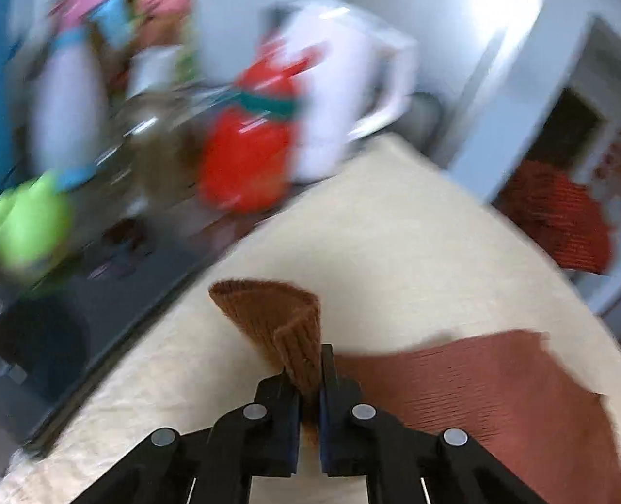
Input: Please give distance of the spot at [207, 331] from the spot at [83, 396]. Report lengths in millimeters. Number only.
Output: 86
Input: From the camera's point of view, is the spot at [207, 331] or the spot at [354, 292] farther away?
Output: spot at [354, 292]
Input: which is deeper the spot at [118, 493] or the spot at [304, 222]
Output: spot at [304, 222]
